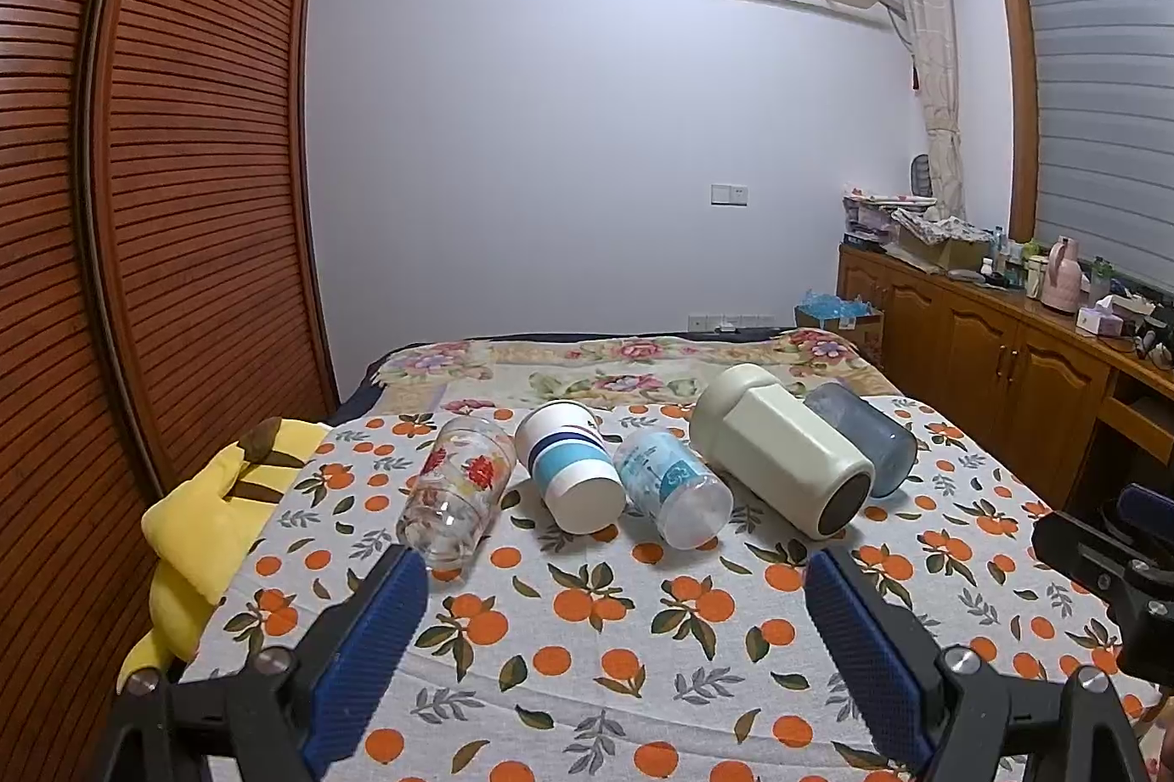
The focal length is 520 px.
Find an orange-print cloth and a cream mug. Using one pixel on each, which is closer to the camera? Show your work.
Orange-print cloth: at (606, 661), depth ~ 26.1 cm
Cream mug: at (781, 461), depth ~ 34.5 cm
Depths: 26.1 < 34.5
Closer to the camera: orange-print cloth
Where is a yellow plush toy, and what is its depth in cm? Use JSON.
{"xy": [199, 525], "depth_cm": 41.9}
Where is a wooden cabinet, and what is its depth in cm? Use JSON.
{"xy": [989, 346], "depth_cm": 138.9}
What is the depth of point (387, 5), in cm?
156.3
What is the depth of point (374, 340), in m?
2.21
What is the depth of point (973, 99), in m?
1.58
